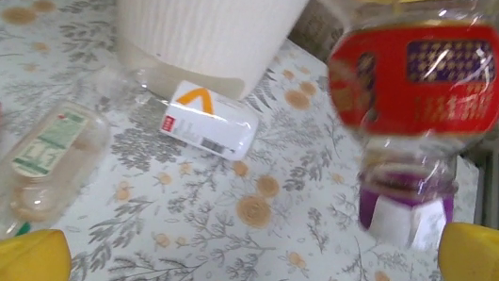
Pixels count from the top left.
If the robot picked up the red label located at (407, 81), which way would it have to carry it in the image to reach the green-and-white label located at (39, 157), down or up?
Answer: down
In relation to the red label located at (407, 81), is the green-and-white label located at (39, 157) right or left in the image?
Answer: left
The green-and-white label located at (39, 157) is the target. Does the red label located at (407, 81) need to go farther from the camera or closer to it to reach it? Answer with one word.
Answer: farther
